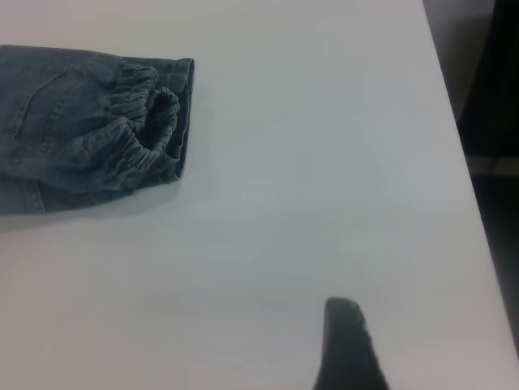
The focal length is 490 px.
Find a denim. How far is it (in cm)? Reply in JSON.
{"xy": [100, 153], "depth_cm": 42.6}
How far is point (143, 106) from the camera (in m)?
0.461
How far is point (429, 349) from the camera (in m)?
0.382
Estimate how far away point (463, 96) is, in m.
1.125
